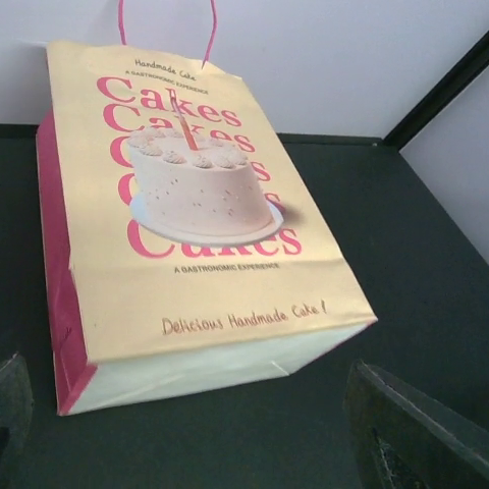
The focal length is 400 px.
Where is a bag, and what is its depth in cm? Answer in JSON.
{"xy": [200, 275], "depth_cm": 24.8}
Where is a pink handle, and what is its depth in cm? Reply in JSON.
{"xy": [122, 38], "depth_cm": 37.7}
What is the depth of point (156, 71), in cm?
34.5
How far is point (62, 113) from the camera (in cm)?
27.9
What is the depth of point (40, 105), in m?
0.426
